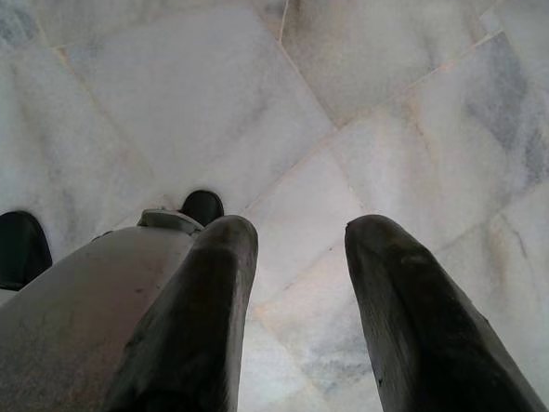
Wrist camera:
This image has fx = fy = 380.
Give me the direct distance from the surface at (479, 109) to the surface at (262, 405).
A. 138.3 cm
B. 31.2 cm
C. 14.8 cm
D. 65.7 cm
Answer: D
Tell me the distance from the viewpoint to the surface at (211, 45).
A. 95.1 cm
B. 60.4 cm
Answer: B
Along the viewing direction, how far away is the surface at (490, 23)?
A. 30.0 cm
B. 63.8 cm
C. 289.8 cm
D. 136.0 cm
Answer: B
